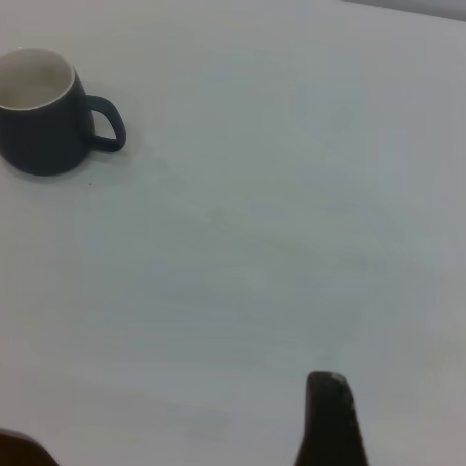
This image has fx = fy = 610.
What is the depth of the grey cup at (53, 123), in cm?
54.8
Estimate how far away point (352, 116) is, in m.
0.638
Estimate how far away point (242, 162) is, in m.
0.605
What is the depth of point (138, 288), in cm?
52.8
